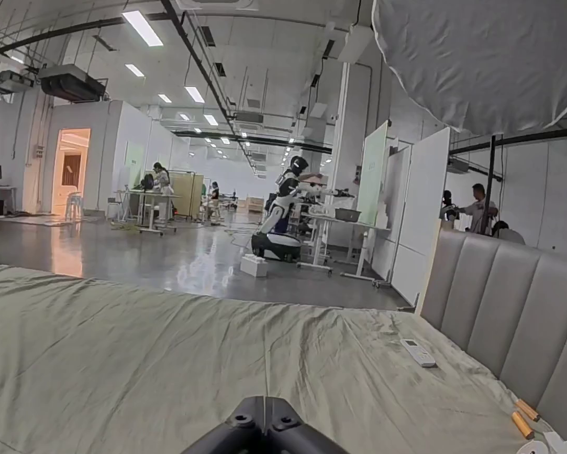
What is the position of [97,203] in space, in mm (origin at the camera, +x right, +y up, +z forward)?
(-4419, 711, 6245)

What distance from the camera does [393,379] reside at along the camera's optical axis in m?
0.584

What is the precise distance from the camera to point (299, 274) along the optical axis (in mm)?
3684

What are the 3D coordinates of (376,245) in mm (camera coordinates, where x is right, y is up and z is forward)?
(1373, -248, 4254)

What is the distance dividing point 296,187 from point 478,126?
3.314m

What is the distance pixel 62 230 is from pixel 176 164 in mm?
3458

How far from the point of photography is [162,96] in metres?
7.245

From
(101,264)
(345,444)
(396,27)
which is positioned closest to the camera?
(345,444)

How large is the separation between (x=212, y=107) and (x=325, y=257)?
539.2 cm

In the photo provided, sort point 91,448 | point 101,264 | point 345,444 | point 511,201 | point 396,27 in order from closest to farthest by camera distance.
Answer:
1. point 91,448
2. point 345,444
3. point 396,27
4. point 101,264
5. point 511,201

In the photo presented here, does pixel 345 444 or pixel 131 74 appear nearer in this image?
pixel 345 444

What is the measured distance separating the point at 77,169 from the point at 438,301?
26.528ft

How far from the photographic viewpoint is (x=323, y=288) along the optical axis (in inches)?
125.87

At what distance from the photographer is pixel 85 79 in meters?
5.418

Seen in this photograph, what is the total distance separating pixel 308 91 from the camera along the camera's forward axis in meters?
7.432

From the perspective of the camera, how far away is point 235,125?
7.626 metres

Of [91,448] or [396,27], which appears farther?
[396,27]

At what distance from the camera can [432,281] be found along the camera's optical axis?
3.338 ft

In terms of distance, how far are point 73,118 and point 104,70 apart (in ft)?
4.771

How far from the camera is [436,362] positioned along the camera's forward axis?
66.8 cm

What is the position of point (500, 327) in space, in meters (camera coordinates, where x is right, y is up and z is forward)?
(0.587, -0.242, 0.627)

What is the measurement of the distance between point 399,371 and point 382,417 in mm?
200

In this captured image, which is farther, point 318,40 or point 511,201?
point 511,201
